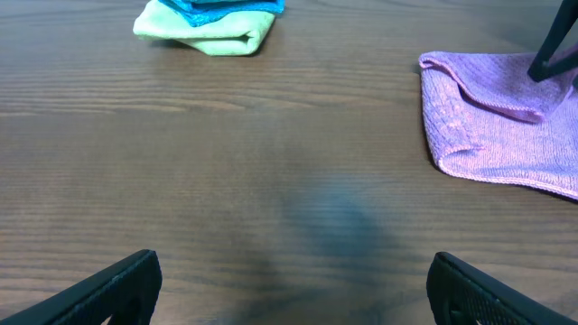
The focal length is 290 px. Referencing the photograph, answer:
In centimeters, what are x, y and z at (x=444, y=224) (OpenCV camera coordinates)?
(12.0, 4.8, 22.8)

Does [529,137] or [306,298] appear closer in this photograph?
[306,298]

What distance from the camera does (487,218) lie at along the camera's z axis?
0.757ft

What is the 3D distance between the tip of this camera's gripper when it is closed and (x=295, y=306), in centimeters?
11.6

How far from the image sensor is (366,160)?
10.50 inches

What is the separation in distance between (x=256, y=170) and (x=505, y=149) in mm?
229

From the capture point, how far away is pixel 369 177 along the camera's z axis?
0.256m

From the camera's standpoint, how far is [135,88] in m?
0.332

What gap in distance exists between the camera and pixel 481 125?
11.22 inches

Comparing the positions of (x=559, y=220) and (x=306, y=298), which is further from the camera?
(x=559, y=220)

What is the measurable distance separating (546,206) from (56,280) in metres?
0.379

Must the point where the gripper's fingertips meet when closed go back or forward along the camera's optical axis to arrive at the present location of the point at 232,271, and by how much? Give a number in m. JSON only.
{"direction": "forward", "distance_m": 0.113}

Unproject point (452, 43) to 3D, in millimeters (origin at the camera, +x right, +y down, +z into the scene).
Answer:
(212, -157, 382)

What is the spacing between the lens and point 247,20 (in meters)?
0.351

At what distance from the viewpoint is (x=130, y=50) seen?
37.8cm

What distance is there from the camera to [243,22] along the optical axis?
1.135 ft

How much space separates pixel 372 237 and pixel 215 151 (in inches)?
6.22

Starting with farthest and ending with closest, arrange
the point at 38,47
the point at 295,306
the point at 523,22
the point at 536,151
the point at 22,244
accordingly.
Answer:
the point at 523,22 > the point at 38,47 > the point at 536,151 > the point at 22,244 > the point at 295,306

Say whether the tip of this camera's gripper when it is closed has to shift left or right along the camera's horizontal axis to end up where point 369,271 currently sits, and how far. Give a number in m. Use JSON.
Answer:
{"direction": "right", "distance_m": 0.057}

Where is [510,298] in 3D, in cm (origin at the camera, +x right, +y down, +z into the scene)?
(4.8, 3.0, 6.4)

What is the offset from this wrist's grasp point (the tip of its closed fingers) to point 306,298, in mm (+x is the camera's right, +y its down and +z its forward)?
(11, 58, 102)

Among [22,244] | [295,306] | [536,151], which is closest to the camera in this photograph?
[295,306]

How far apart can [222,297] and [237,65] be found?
0.864ft

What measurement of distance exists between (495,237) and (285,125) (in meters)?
0.200

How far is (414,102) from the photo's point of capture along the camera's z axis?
314 millimetres

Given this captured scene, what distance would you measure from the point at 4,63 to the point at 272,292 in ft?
1.430

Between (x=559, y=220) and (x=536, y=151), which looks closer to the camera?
(x=559, y=220)
